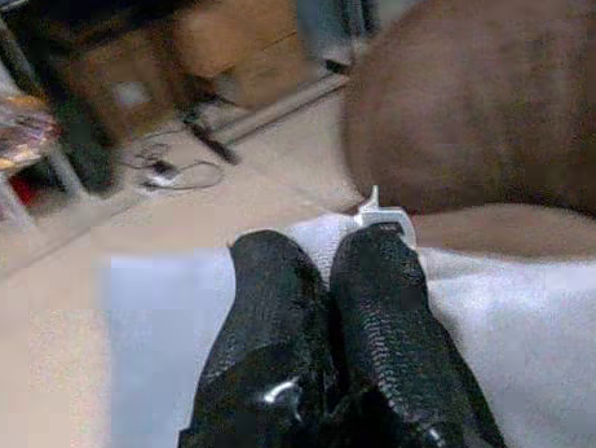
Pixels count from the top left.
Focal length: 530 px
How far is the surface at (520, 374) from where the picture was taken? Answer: It's 8.2 cm away.
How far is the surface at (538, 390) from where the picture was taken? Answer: It's 8.0 cm away.
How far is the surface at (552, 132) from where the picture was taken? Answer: It's 66.0 cm away.
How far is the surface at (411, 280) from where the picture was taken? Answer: It's 7.5 cm away.
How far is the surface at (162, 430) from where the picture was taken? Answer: It's 10.2 cm away.
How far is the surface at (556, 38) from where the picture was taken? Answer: It's 62.1 cm away.
